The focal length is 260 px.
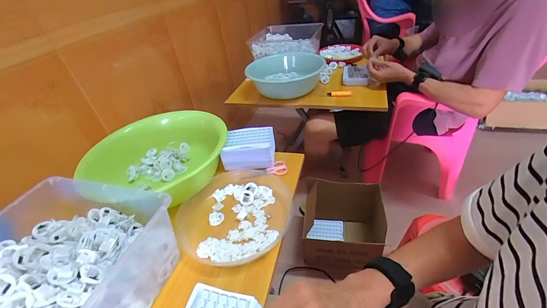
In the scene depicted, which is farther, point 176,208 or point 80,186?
point 176,208

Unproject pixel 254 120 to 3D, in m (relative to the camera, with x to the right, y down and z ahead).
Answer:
(-0.134, -0.234, 1.767)

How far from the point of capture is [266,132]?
668 mm

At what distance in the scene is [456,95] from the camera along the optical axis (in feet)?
2.478

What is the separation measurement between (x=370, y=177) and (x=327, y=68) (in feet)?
1.668

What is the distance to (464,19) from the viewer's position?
769mm

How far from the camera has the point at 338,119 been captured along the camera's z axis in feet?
2.950

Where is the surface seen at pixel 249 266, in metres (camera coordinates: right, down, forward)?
(-0.042, 0.201, 0.456)

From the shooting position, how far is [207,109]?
5.118ft

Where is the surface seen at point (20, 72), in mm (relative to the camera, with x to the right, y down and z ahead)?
(-550, -177, 557)

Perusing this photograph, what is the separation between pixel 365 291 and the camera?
29.6 cm

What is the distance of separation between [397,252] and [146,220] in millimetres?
434

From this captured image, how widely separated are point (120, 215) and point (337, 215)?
807 mm

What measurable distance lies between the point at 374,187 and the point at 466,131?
469mm

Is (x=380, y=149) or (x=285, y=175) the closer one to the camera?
(x=285, y=175)

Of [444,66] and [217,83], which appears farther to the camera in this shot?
[217,83]

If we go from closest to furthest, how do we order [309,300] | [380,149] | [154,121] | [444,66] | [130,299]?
[309,300] < [130,299] < [154,121] < [444,66] < [380,149]

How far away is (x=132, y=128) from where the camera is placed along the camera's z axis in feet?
2.288

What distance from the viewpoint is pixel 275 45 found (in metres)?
1.155

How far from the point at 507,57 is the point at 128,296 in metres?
0.988

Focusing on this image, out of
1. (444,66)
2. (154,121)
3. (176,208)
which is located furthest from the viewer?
(444,66)

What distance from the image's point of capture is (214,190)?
606 mm

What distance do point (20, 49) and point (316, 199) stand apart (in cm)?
93.5
